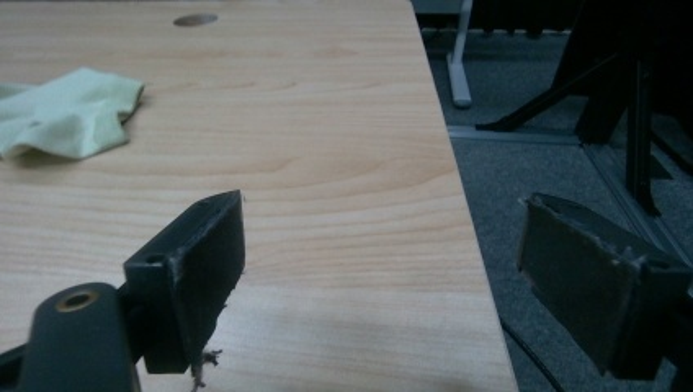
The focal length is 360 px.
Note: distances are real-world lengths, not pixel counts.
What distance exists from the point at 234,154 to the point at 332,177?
0.207 ft

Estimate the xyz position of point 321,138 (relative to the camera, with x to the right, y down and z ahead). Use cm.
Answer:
(-1.5, -3.7, 22.2)

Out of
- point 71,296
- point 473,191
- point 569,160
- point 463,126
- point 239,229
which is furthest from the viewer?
point 463,126

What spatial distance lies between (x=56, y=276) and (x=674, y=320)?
201mm

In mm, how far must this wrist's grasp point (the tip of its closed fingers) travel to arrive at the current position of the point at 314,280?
49

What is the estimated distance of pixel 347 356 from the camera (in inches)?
4.89

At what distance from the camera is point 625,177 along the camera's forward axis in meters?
0.98

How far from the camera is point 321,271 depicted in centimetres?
15.0

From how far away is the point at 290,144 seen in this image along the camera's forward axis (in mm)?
217

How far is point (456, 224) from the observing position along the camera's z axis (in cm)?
16.8

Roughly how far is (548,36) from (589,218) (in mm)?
2159

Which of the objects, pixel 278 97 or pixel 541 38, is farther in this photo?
pixel 541 38

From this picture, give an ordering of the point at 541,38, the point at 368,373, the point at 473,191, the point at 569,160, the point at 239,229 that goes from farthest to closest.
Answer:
the point at 541,38 → the point at 569,160 → the point at 473,191 → the point at 368,373 → the point at 239,229

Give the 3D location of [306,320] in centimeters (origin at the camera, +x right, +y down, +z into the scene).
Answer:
(-1.5, 4.7, 13.4)

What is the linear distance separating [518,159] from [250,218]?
1068 millimetres

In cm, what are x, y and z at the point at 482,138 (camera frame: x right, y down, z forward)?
(44.8, -19.2, 115.1)

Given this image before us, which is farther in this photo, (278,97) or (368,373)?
(278,97)

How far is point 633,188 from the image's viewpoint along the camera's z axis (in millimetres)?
922

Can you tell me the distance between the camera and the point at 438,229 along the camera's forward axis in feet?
0.54

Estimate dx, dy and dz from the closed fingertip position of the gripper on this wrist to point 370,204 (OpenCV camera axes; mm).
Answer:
(4, -4, 66)

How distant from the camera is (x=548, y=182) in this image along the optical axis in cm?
98.8

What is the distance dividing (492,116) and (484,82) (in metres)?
0.28

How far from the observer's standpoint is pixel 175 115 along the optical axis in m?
0.25

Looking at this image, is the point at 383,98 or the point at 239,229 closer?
the point at 239,229

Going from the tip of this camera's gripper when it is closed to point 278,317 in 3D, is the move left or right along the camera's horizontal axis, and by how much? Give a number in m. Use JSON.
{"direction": "left", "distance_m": 0.034}

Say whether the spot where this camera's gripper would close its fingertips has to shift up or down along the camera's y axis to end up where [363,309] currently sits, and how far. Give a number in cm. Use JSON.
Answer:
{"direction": "down", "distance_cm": 3.5}

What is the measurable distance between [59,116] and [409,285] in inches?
9.01
